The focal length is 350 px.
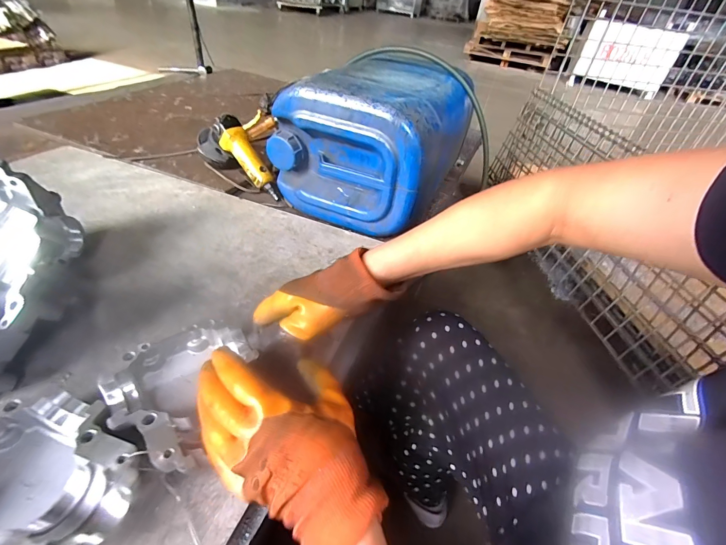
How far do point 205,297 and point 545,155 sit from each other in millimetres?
1188

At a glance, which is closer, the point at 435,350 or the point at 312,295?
the point at 312,295

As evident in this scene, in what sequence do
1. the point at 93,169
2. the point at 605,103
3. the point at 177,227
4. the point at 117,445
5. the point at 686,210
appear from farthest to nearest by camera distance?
the point at 605,103
the point at 93,169
the point at 177,227
the point at 117,445
the point at 686,210

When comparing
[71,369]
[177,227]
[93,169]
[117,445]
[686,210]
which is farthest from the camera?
[93,169]

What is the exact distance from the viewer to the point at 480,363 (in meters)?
0.45

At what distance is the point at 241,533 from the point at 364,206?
476 mm

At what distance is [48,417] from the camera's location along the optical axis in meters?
0.32

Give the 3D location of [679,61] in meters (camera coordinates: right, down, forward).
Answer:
(1.164, -0.778, 1.276)

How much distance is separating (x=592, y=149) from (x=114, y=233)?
118.0 centimetres

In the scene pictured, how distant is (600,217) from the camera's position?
265mm

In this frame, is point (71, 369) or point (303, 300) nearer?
point (303, 300)

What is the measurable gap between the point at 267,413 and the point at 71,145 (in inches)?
34.80

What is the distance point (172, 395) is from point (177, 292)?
0.16 meters

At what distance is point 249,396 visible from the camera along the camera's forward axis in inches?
10.20

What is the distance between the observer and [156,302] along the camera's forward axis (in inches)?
17.99

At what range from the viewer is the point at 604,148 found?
37.79 inches

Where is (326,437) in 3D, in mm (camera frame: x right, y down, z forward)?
(-26, 118, 249)

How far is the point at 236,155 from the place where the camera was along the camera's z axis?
0.72 m

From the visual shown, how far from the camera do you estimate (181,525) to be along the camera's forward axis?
11.19 inches

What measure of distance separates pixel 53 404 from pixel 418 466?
49.1cm

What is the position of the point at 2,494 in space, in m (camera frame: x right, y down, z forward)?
(-0.296, 0.182, 0.285)

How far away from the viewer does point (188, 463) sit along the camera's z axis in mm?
285

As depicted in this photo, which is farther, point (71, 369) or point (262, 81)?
point (262, 81)
